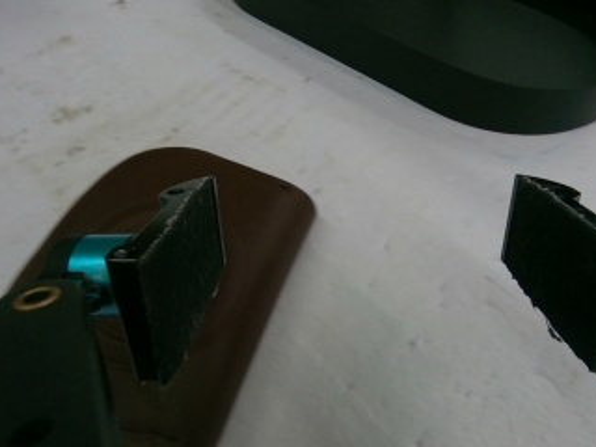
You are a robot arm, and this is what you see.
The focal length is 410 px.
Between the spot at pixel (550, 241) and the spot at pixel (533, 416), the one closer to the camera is the spot at pixel (550, 241).
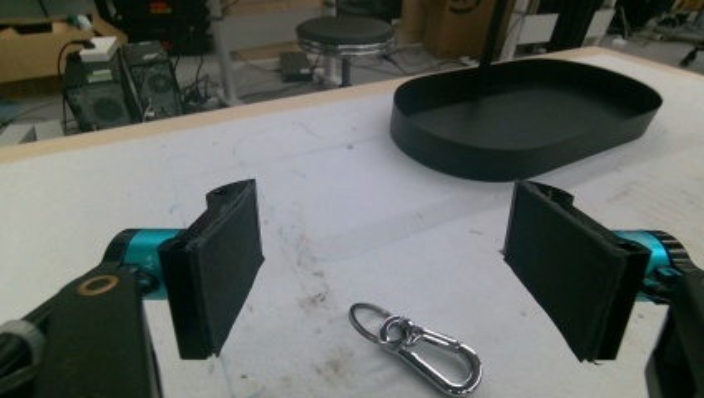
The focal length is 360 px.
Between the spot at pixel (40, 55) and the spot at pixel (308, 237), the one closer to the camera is the spot at pixel (308, 237).
